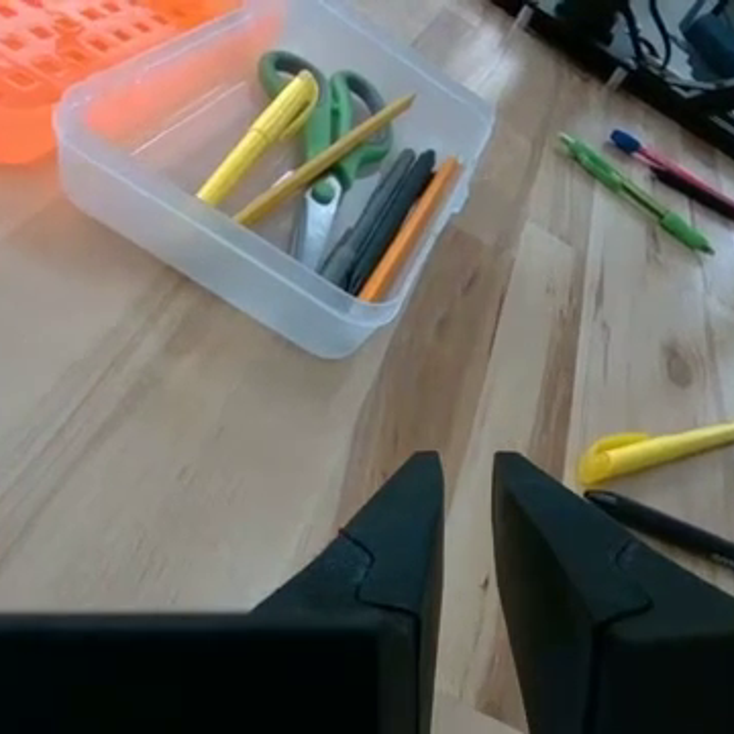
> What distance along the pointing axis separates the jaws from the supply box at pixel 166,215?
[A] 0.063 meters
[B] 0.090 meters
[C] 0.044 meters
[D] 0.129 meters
[D] 0.129 meters
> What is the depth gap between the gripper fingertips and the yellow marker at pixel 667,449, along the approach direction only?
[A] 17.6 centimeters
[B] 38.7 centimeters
[A] 17.6 centimeters
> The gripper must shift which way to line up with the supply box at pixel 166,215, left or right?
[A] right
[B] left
[B] left
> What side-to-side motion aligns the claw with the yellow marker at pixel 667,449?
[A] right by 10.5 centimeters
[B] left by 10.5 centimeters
[A] right by 10.5 centimeters
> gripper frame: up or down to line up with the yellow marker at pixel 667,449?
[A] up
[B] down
[B] down
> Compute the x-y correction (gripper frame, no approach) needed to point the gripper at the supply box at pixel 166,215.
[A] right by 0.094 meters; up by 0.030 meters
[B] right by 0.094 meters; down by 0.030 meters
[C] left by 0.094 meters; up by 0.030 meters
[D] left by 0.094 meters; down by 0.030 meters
[C] left by 0.094 meters; up by 0.030 meters
